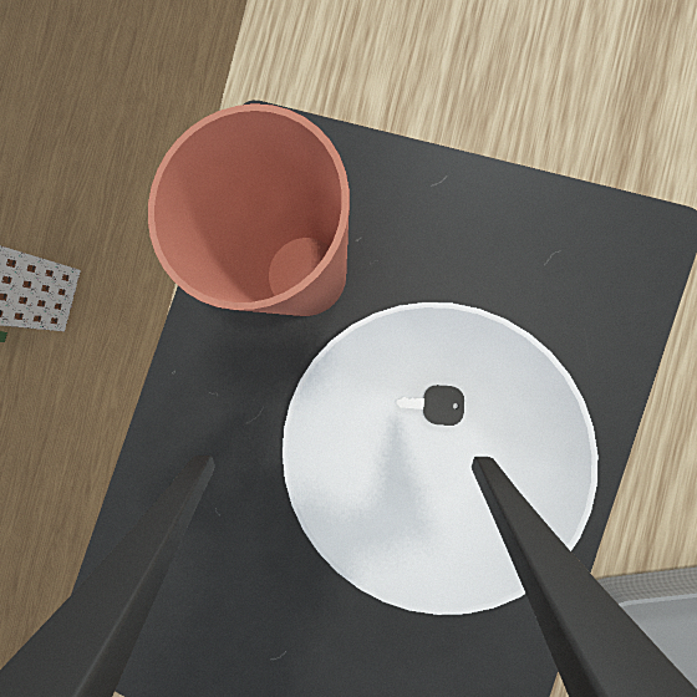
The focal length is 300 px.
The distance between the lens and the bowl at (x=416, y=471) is 209 millimeters.
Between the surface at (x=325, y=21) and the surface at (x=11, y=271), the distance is 1357 millimeters.
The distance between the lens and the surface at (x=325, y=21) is 238 millimeters.
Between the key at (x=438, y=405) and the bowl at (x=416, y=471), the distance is 49 millimeters.
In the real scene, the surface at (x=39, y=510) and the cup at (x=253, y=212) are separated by 1722 millimeters, point to point.
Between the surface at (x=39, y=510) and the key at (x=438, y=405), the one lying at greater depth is the surface at (x=39, y=510).
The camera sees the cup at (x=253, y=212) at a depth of 184 millimeters.
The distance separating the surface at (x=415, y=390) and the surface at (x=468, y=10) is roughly 287 millimeters.
